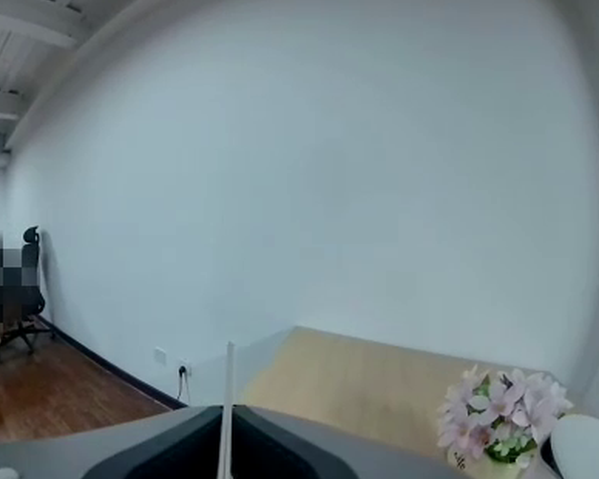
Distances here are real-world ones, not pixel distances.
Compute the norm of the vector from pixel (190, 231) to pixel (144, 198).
358 mm
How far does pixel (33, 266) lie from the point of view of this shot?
1348 mm
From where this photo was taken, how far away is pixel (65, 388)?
860 mm
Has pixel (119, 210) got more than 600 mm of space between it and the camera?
yep
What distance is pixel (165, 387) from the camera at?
1038 mm
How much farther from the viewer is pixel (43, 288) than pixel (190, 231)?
497 mm
